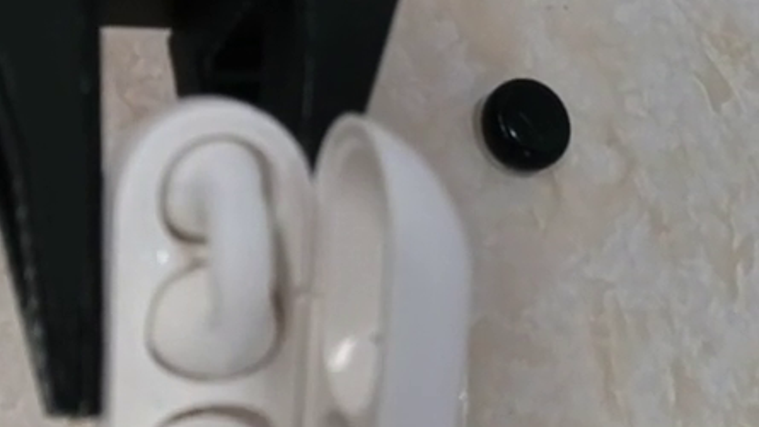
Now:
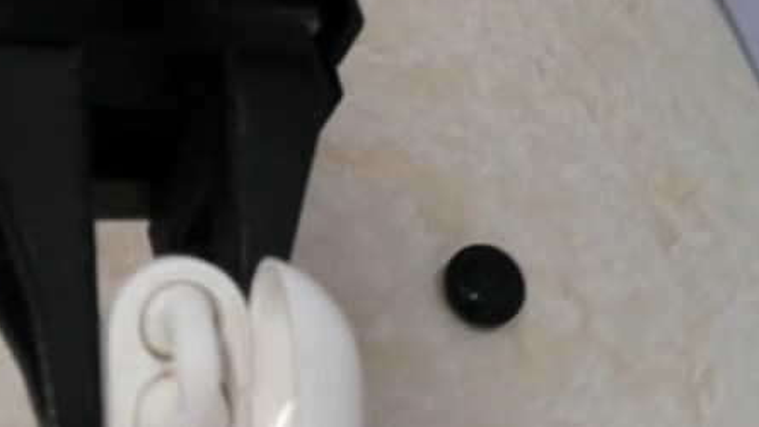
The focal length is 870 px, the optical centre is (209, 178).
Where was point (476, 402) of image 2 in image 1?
[508, 251]
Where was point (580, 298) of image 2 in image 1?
[624, 148]
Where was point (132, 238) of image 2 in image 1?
[142, 43]
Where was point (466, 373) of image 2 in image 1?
[499, 219]
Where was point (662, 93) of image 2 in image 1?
out of view
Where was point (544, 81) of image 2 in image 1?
out of view
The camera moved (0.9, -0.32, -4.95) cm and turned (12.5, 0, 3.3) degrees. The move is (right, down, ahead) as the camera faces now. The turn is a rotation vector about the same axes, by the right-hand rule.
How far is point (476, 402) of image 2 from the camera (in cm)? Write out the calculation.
Same point in image 1: (508, 251)
Lens distortion: too large to triangulate
Depth by eye ≈ 45.7 cm
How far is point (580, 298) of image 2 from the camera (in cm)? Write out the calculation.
Same point in image 1: (624, 148)
Lens distortion: too large to triangulate
Depth by eye ≈ 51.2 cm
